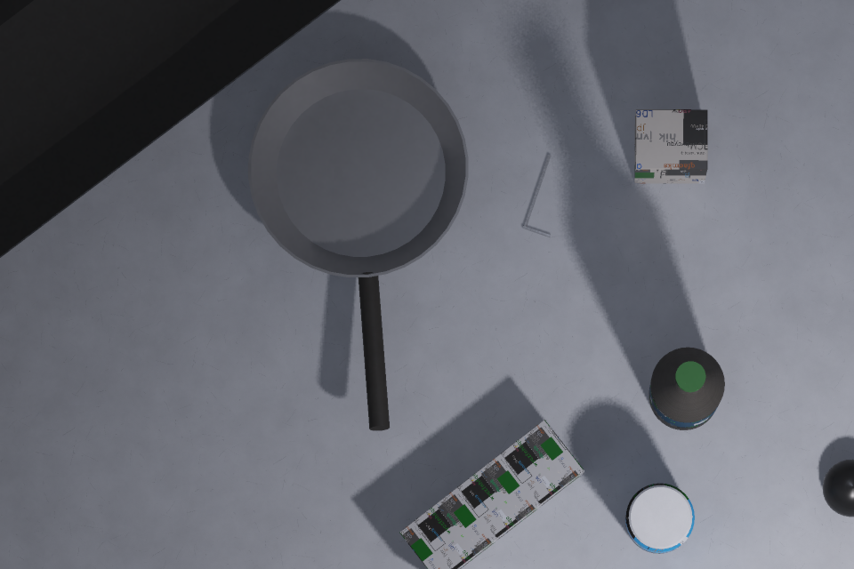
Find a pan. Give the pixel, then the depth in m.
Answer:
(359, 182), 3.674 m

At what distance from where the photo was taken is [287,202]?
12.060 ft

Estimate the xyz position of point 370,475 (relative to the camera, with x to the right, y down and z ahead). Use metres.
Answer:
(-0.061, 0.208, 3.646)

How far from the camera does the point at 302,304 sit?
366.8 cm

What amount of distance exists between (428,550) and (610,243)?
395 mm

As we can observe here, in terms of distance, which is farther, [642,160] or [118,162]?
[118,162]

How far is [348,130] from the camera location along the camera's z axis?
368.0 centimetres

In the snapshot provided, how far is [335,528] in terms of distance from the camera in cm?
364.3

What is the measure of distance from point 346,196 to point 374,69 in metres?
0.14

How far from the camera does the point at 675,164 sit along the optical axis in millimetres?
3542

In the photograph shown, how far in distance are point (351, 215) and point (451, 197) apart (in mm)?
113

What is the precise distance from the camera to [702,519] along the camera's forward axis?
3622mm

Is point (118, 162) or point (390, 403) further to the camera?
point (118, 162)

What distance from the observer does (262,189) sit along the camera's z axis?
3.65 meters

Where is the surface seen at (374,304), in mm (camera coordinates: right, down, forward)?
(-56, 22, 3615)

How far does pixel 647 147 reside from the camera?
354.5 centimetres

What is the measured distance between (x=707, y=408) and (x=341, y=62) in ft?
1.87
